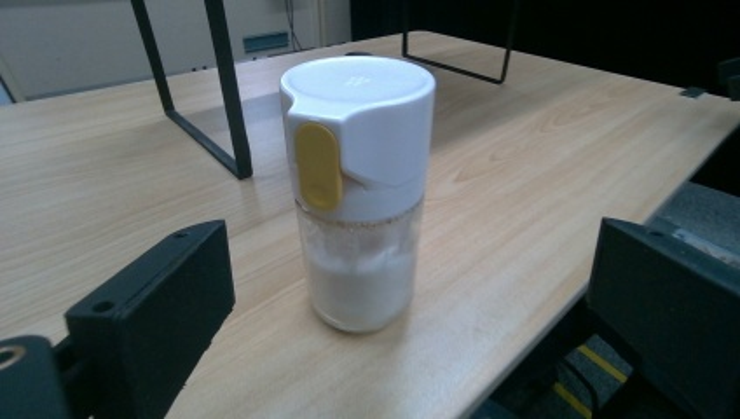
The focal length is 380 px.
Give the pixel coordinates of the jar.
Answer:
(358, 187)

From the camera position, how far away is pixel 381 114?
166mm

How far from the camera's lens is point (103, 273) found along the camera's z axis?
28.8 cm
